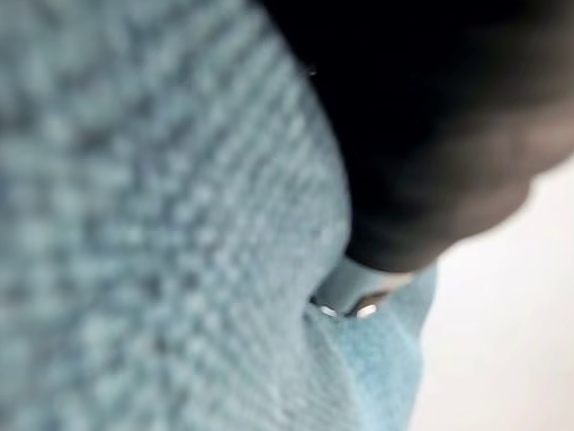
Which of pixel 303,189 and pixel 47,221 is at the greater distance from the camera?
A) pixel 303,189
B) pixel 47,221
A) pixel 303,189
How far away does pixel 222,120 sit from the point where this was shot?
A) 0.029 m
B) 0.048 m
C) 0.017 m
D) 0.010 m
B) 0.048 m
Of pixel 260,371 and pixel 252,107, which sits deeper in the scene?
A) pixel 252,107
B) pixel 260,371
B) pixel 260,371
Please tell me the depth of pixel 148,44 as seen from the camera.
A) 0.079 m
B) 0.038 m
B) 0.038 m
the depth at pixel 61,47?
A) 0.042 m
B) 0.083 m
A) 0.042 m
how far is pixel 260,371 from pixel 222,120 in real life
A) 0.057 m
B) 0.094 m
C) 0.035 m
A) 0.057 m
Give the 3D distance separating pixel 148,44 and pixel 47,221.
0.022 m
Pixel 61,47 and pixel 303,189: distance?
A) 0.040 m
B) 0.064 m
A) 0.040 m
